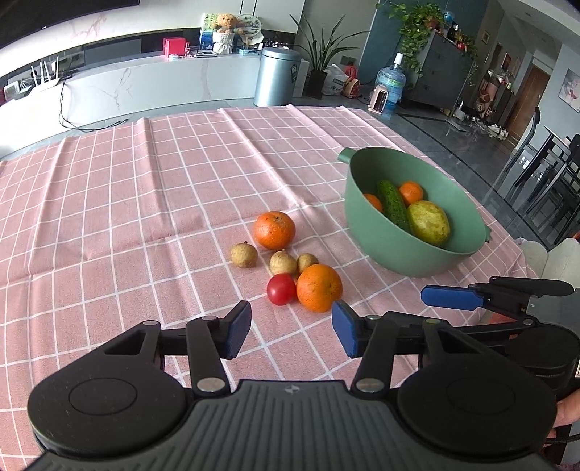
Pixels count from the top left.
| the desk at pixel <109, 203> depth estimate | 11 inches |
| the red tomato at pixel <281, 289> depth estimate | 10 inches |
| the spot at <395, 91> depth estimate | 83 inches |
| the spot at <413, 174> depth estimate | 15 inches |
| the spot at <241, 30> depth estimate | 55 inches |
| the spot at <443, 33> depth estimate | 77 inches |
